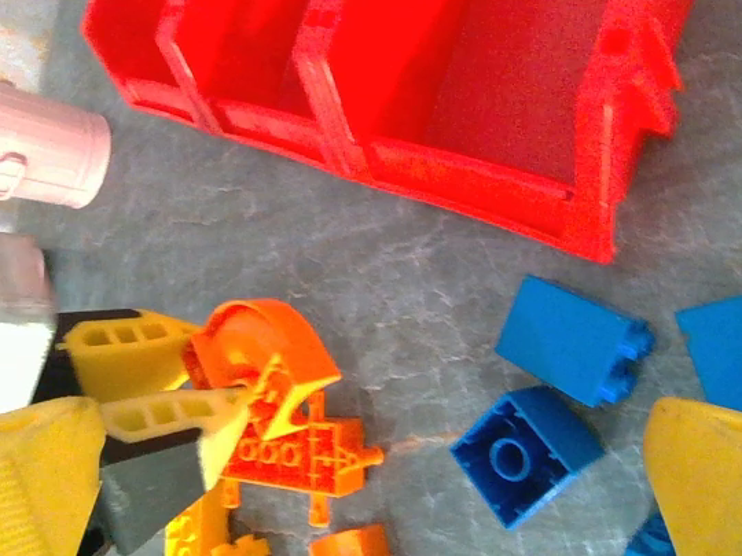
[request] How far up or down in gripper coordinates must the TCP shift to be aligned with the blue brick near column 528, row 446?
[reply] down by 7.2 centimeters
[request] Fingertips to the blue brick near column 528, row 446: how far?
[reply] 10.6 centimeters
